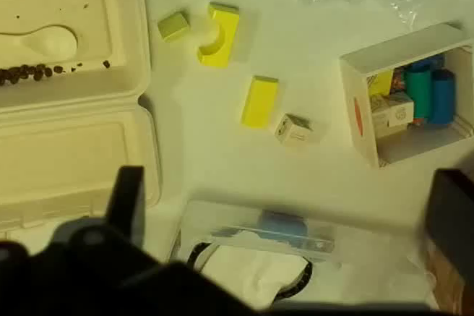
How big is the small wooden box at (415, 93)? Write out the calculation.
Real size ≈ 15.0 cm
Edges: (348, 115), (472, 75)
Size in the image = √((472 − 348)² + (115 − 75)²) = 130 px
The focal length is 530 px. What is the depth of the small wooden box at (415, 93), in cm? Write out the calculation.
Distance from the camera = focal length × real size / size in the image = 530 × 15.0 / 130 = 61.2 cm
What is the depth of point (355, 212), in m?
0.745
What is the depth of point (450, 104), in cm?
64.9
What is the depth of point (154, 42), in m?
0.588
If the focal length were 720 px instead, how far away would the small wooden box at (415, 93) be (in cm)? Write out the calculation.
Distance from the camera = focal length × real size / size in the image = 720 × 15.0 / 130 = 83.1 cm
